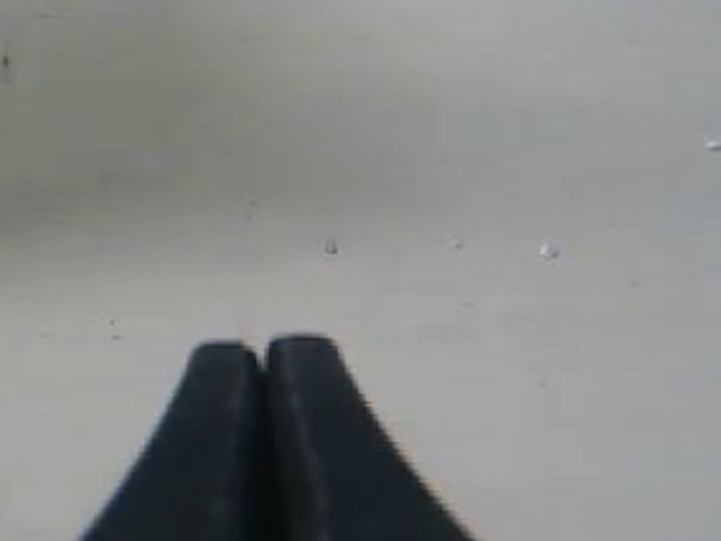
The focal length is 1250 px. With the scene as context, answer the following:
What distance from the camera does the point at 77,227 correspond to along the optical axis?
1.454ft

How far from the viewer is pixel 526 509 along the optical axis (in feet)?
1.169

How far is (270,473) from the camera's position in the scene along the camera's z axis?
10.1 centimetres

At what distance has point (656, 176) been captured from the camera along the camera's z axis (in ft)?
1.552

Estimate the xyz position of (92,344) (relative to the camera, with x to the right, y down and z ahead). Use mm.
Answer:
(-85, 23, 398)

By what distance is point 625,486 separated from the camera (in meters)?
0.364

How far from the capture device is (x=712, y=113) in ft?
1.661

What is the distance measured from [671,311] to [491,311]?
5.7 cm

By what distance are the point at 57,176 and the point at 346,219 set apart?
0.112m

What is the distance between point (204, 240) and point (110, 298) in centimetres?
4.2

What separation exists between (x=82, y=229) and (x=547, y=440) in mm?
177

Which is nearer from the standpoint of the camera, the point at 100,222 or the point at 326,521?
the point at 326,521

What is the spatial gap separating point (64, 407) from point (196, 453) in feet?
0.963

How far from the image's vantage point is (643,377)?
1.297ft

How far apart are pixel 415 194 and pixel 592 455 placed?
0.128m

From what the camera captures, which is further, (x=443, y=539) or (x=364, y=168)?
(x=364, y=168)

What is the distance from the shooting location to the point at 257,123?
49.6 cm

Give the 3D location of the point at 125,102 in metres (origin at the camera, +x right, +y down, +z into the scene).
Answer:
(-0.096, -0.068, 0.505)

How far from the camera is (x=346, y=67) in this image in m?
0.528

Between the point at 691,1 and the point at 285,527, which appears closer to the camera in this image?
the point at 285,527

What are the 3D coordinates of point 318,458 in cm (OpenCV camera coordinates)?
(-0.3, 1.4, 9.6)
